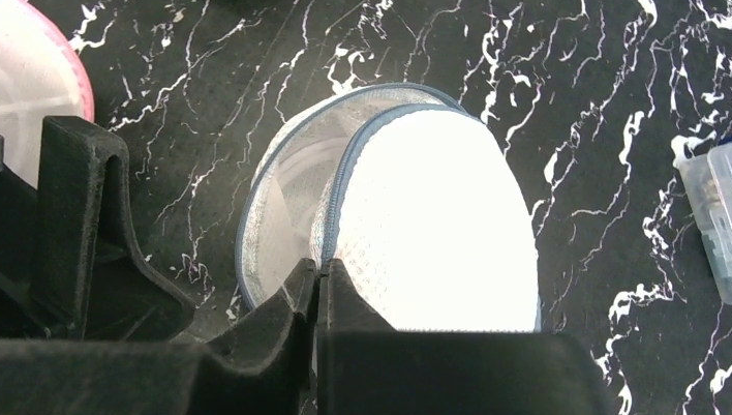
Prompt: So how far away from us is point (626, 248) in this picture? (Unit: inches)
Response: 15.0 inches.

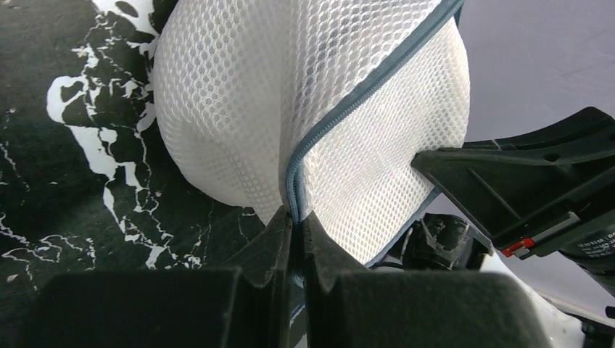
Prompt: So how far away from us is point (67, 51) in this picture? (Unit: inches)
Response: 5.1 inches.

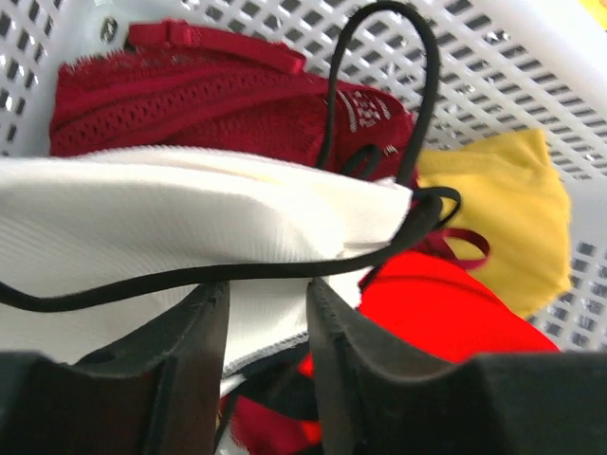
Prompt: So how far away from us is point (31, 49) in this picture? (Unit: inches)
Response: 5.2 inches.

